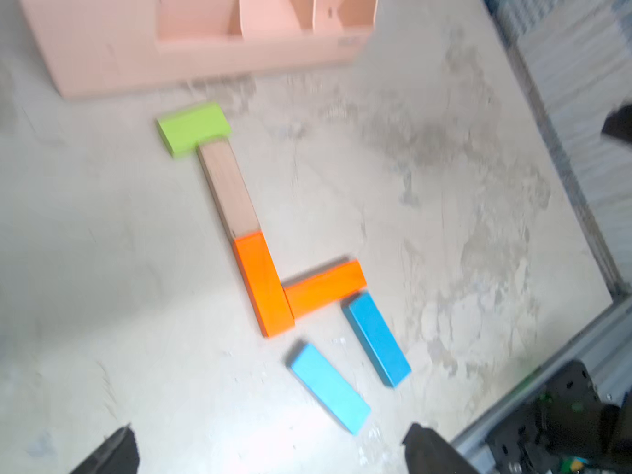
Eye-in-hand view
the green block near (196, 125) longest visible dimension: 6.2 centimeters.
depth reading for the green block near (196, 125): 28.7 centimeters.
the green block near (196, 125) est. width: 3.3 centimeters.
